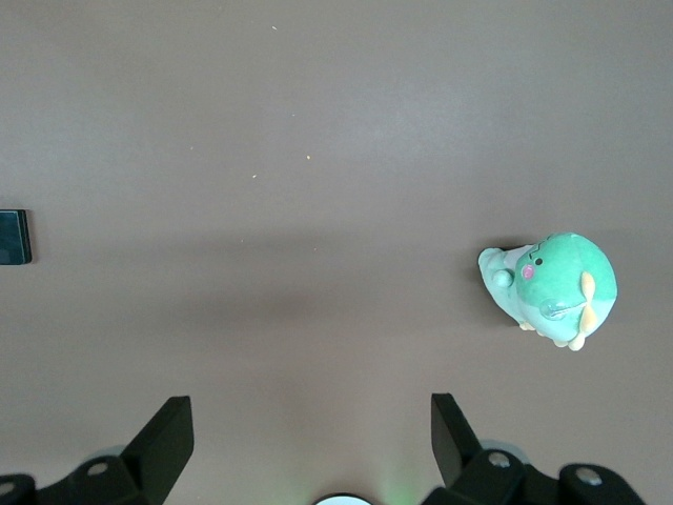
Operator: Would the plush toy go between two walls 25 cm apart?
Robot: yes
